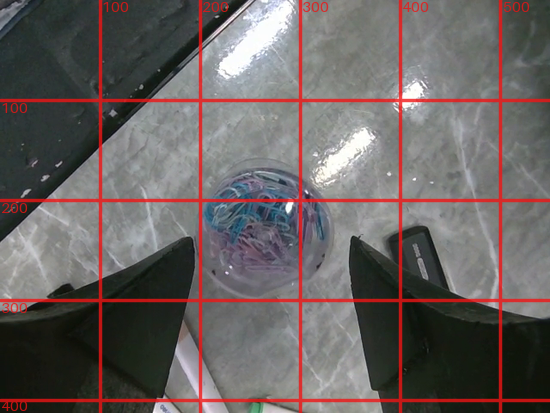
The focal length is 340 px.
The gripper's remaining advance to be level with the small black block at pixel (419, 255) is 2.1cm.
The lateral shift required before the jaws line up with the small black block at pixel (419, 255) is 8.5cm to the right.
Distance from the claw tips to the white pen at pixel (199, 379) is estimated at 11.2cm.
